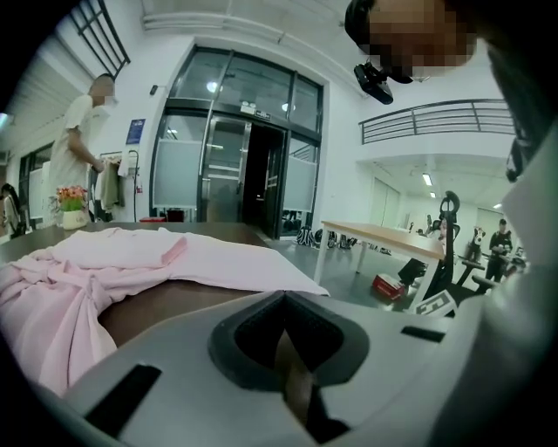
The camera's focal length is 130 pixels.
Can the camera see the desk right now? (Y/N)
Y
